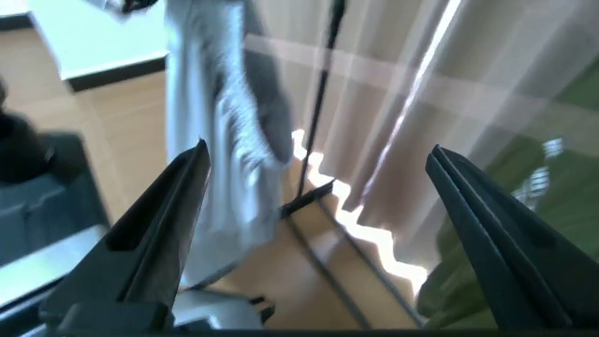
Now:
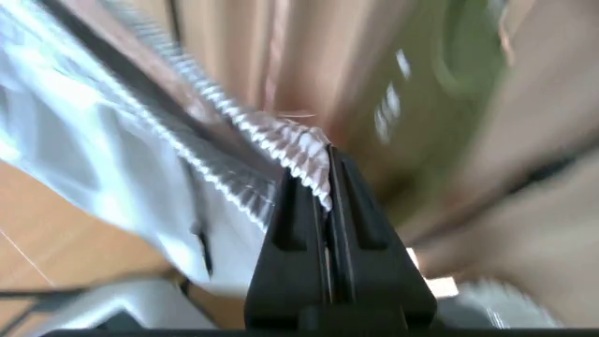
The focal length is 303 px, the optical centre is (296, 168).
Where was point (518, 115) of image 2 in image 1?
out of view
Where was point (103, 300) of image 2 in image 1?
[195, 306]
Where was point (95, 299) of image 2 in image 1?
[190, 302]
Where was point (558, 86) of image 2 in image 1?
out of view
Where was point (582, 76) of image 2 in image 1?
out of view
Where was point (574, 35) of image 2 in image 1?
out of view
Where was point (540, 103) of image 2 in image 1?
out of view
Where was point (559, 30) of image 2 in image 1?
out of view
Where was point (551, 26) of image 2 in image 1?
out of view
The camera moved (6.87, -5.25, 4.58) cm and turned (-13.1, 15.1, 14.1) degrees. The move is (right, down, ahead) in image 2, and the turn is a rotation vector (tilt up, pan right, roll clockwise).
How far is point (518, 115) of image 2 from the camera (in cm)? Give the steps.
Match in image 1: out of view, so can't triangulate
Estimated depth ≈ 53.7 cm
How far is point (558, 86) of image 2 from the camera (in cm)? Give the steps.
Match in image 1: out of view, so can't triangulate
Estimated depth ≈ 46.6 cm
